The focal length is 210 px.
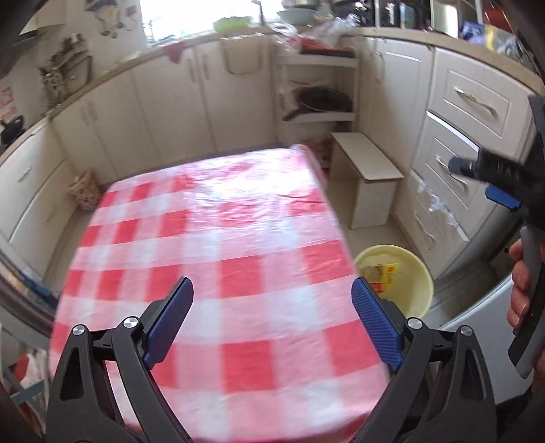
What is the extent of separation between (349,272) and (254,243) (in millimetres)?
133

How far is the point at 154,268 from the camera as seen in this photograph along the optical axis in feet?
0.882

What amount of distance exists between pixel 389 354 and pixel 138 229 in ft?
1.273

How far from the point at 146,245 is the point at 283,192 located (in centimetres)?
24.6

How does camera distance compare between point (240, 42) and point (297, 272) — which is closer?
point (297, 272)

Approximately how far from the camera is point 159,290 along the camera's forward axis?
0.244 m

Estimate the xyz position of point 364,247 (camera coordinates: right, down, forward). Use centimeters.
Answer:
(36.0, 10.0, 75.3)

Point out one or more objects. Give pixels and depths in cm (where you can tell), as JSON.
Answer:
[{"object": "small basket", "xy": [83, 191]}, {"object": "small white bench", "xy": [368, 170], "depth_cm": 66.8}, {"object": "yellow trash bowl", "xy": [414, 262], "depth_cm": 42.4}]

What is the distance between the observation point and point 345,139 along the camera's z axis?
829mm

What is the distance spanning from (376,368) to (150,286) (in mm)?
296

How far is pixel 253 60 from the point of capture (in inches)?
28.75

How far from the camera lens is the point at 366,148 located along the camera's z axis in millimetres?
770

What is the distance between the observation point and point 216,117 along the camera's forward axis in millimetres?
1017

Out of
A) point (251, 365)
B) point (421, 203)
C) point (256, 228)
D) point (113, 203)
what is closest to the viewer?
point (251, 365)

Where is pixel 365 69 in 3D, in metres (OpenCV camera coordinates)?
(0.404, -0.653, 0.659)

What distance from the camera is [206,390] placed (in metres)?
0.160

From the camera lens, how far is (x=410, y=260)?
432 mm

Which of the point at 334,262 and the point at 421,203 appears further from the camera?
the point at 421,203
